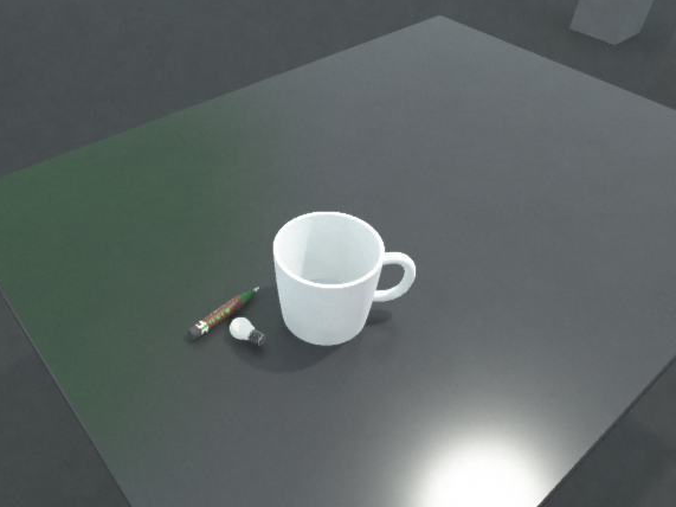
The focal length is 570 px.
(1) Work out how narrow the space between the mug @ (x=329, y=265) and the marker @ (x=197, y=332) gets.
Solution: around 2.7 cm
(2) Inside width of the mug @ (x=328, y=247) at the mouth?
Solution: around 9.0 cm
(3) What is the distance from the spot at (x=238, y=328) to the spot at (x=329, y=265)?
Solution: around 11.5 cm
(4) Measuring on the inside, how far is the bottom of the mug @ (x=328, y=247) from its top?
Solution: around 8.0 cm
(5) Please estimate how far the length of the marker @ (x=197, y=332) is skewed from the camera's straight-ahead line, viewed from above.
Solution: around 39°
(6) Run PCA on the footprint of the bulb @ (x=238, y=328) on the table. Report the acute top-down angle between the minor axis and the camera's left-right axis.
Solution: around 62°
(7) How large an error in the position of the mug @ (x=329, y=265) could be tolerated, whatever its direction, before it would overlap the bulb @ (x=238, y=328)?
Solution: around 2.5 cm
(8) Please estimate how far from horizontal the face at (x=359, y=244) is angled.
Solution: around 86°
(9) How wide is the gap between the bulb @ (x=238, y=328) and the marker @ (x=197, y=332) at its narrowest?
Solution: around 1.3 cm
